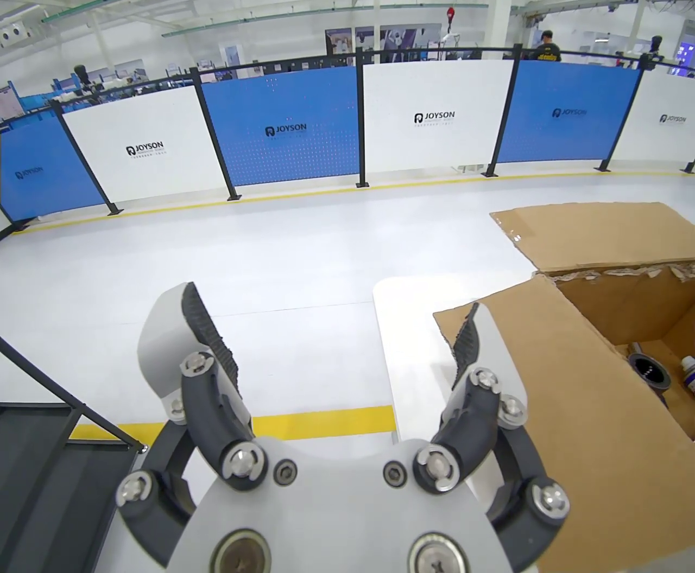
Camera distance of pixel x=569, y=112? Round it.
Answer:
~233 cm
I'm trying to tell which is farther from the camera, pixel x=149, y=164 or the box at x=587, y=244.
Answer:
pixel x=149, y=164
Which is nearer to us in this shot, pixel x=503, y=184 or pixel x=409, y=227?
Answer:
pixel x=409, y=227
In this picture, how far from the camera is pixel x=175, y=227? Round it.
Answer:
~225 cm
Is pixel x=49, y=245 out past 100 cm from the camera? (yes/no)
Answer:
yes
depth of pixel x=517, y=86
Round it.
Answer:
~220 cm
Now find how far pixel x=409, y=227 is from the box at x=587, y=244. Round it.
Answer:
~179 cm
